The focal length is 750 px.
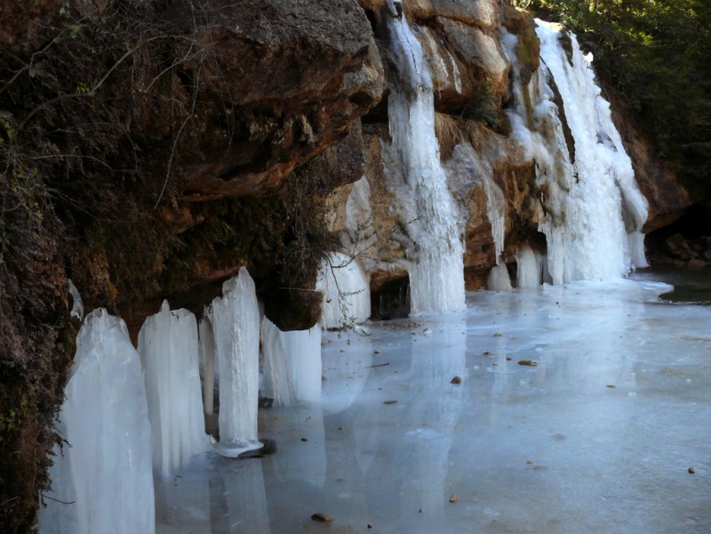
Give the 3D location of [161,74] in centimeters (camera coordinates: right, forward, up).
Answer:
(-83, 322, 83)

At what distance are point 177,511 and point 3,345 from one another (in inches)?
82.0

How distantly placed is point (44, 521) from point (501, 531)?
2.12 m

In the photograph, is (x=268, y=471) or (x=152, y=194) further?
(x=268, y=471)

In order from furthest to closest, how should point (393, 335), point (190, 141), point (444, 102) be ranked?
1. point (444, 102)
2. point (393, 335)
3. point (190, 141)

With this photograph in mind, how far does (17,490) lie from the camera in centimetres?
231

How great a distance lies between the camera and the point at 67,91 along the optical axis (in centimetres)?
290

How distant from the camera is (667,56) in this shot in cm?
1866

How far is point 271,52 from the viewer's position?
3.48m

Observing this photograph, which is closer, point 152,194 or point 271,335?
point 152,194

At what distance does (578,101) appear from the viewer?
15.7 meters

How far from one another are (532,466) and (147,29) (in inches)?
128

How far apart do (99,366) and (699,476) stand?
11.0 ft

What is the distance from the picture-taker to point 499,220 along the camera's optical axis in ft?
41.0

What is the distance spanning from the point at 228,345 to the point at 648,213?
14.0 m

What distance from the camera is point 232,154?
3906mm

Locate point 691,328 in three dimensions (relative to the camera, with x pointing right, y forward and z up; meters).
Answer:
(4.02, 8.98, -0.74)

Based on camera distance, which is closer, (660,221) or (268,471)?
(268,471)

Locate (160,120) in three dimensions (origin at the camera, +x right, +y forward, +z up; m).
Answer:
(-0.87, 3.35, 0.65)

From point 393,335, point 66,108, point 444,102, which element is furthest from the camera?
point 444,102

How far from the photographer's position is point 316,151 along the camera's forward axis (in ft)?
14.3

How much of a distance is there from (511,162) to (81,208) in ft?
34.5

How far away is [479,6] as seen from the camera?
12727 millimetres
